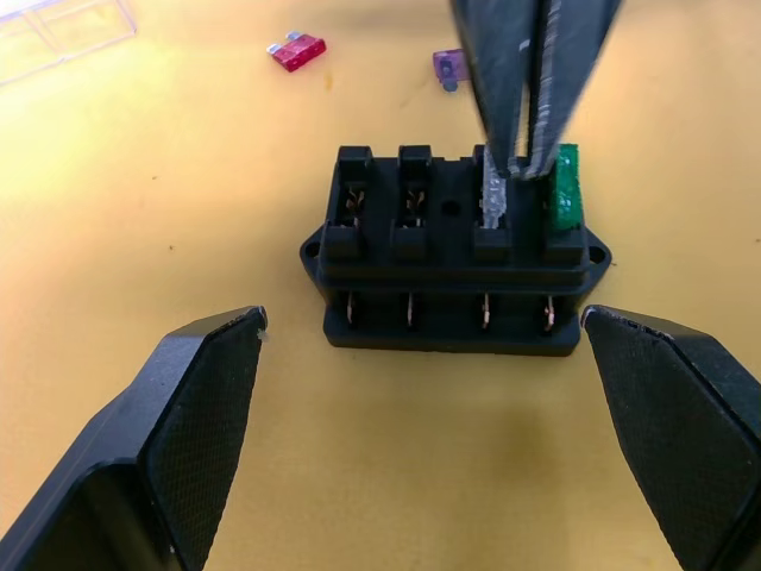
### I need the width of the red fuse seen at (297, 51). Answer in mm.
I'd estimate 18 millimetres.

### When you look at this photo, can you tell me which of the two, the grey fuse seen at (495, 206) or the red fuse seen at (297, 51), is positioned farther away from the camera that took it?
The red fuse is the more distant one.

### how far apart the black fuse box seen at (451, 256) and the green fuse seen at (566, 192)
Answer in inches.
~1.1 inches

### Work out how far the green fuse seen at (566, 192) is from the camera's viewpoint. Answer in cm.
Close to 9.9 centimetres.

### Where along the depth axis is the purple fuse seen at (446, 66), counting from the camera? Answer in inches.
Its depth is about 6.6 inches.

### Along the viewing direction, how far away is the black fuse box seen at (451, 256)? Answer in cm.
About 10.4 centimetres.

